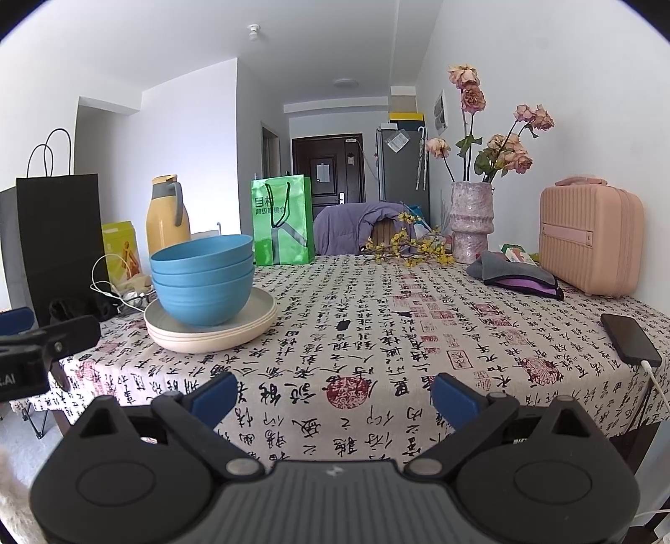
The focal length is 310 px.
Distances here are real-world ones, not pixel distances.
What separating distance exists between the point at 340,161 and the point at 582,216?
15.980 feet

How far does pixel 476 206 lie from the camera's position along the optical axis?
775 millimetres

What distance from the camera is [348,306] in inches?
20.51

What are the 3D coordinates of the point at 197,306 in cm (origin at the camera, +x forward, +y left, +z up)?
(35.6, 17.0, -0.5)

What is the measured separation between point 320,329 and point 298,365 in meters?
0.10

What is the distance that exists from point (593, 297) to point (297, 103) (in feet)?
16.45

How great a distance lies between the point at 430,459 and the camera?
0.193 feet

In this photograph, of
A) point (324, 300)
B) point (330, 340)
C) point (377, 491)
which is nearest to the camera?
point (377, 491)

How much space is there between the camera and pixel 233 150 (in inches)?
109.95

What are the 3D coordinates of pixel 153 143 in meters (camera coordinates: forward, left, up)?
(2.817, 2.123, 1.853)

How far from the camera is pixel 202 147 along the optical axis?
110.16 inches

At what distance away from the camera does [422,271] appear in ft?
2.51

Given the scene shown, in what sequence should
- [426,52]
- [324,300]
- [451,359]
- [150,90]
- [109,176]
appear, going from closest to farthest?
[451,359] → [324,300] → [426,52] → [150,90] → [109,176]

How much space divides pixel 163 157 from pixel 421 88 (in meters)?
3.07

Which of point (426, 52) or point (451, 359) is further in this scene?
point (426, 52)

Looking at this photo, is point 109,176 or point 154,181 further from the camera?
point 109,176

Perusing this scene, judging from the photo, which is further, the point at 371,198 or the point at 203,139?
the point at 371,198

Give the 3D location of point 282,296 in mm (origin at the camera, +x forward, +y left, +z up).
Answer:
(601, 105, 13)

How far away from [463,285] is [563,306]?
0.723 feet

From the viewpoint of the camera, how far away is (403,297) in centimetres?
56.3

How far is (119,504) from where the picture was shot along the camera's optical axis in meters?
0.04

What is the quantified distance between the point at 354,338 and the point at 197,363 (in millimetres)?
199

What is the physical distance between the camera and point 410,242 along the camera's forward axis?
864 mm
